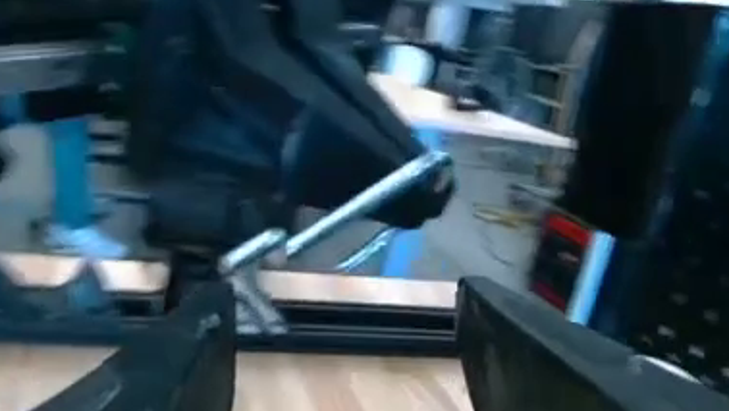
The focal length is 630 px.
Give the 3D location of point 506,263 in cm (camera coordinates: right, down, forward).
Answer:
(63.7, 26.5, 297.7)

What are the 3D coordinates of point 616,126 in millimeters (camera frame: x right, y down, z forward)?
(142, -45, 376)

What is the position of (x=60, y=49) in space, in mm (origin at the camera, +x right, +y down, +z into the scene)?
(-72, -37, 141)

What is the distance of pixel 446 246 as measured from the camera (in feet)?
10.04

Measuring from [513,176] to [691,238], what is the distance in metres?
3.87

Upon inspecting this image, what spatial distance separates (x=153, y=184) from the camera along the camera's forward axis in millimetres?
166

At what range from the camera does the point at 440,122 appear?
194.1 cm

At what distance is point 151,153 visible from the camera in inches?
6.20

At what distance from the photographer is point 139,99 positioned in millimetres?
148

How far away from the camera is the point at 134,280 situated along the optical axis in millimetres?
609

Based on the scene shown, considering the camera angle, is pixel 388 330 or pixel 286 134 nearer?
pixel 286 134

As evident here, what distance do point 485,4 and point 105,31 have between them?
4254mm

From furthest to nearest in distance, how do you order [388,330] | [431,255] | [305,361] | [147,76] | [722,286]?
[431,255] → [388,330] → [305,361] → [722,286] → [147,76]

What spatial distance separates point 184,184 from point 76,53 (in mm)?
43

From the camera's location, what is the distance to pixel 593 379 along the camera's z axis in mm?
73

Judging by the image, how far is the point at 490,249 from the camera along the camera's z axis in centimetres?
313.3

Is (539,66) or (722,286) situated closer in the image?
(722,286)

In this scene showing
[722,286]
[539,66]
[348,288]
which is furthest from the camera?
[539,66]

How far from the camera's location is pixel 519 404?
8.8 cm

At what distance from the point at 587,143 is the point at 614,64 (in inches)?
1.88

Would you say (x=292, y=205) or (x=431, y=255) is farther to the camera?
(x=431, y=255)

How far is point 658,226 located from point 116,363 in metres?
0.34

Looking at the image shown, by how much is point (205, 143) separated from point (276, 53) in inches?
1.18
